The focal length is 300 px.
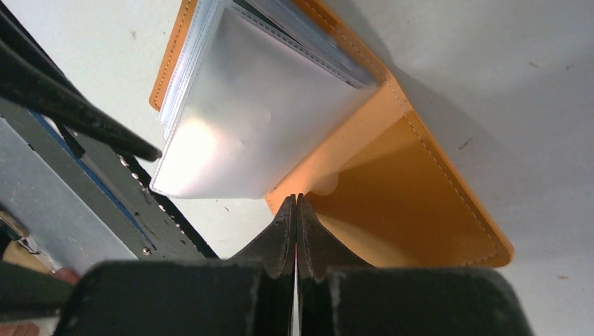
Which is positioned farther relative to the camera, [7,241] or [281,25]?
[7,241]

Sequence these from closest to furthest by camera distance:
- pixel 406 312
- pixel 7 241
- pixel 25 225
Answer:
1. pixel 406 312
2. pixel 25 225
3. pixel 7 241

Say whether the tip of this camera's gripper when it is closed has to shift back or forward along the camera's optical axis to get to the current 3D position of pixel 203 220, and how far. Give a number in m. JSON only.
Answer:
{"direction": "forward", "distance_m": 0.085}

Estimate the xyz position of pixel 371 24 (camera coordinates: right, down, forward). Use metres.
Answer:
(0.025, -0.051, 0.106)

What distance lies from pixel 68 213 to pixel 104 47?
27.0 cm

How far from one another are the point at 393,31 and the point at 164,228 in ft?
0.804

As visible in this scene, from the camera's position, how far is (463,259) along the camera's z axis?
11.3 cm

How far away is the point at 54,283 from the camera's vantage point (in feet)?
0.311

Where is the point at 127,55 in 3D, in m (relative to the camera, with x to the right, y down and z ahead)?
(-0.097, -0.064, 0.169)

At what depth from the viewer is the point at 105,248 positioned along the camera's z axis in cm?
36.3

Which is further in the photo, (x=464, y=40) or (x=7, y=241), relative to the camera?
(x=7, y=241)

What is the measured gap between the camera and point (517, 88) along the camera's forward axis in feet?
0.321

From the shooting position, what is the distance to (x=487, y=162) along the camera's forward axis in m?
0.115

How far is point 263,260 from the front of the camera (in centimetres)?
7.5

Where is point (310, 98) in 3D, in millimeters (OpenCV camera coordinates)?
(4, -26, 113)

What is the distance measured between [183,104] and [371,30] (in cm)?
7.3

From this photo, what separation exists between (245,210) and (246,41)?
0.128 meters

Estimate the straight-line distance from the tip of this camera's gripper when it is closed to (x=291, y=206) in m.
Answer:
0.024

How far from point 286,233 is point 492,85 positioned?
3.31 inches

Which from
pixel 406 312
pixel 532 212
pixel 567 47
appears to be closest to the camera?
pixel 406 312

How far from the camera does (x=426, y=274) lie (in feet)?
0.107

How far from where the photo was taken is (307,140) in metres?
0.132

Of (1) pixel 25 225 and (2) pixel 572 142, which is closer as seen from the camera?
(2) pixel 572 142

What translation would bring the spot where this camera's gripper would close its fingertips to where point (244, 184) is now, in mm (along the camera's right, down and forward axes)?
(-26, -9, 3)

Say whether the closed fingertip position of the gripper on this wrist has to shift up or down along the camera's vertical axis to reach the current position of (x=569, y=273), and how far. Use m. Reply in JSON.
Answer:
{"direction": "down", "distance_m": 0.027}

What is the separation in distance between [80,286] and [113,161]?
0.244 metres

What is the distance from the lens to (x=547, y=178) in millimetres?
109
